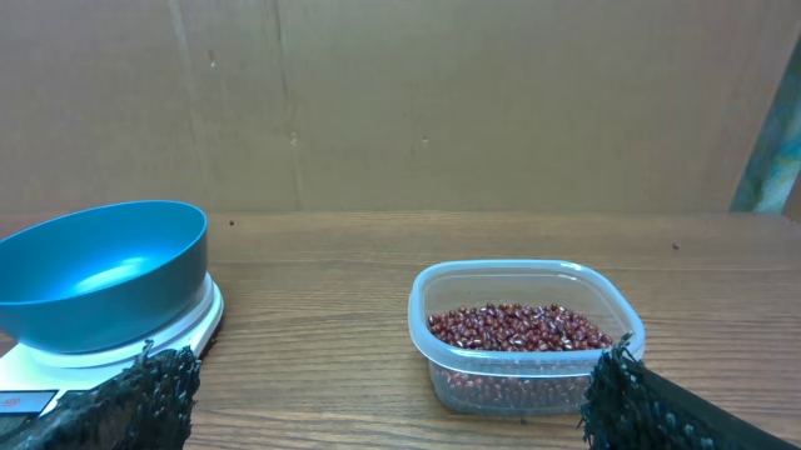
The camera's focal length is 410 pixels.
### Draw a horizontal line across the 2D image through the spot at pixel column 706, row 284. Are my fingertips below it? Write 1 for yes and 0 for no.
1.

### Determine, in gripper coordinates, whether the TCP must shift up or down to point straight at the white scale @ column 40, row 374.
Down.

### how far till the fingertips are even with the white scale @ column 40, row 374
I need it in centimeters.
Approximately 15.9 cm.

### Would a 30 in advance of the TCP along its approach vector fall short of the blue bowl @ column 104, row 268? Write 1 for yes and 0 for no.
0

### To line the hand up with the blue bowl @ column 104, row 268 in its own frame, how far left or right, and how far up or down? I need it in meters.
0.288 m to the left and 0.133 m down.

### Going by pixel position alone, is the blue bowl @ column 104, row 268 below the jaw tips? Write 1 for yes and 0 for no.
0.

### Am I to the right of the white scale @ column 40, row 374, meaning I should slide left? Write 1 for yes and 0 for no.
1

